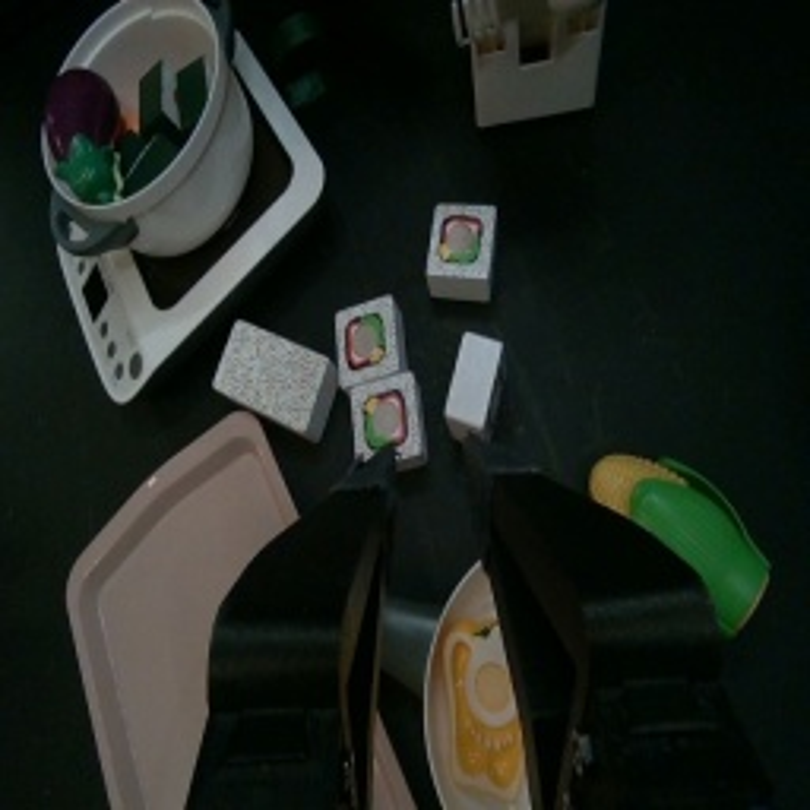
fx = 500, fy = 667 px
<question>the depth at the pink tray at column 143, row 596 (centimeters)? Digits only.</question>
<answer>30.2</answer>
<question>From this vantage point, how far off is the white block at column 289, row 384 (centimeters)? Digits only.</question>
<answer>29.3</answer>
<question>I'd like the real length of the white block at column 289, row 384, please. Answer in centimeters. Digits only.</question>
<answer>7.3</answer>
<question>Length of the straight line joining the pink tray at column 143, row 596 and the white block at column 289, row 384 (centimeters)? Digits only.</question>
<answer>13.4</answer>
